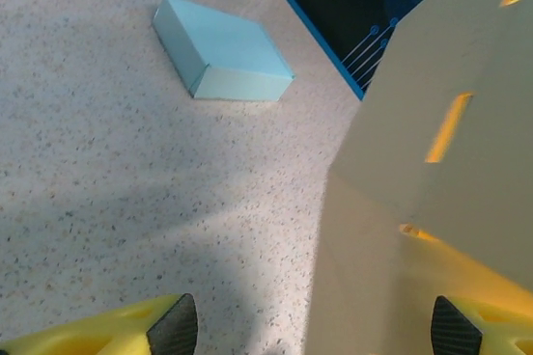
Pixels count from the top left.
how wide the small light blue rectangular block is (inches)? 6.6 inches
